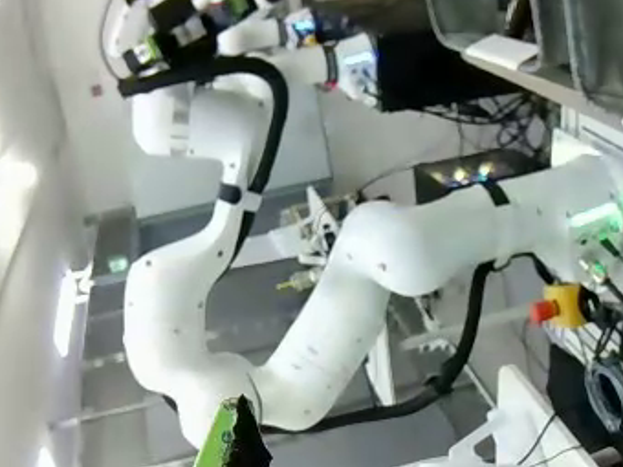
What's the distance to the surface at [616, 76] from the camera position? About 0.58 m
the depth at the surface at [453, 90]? About 1.94 m
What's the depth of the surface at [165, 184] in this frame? About 6.46 m
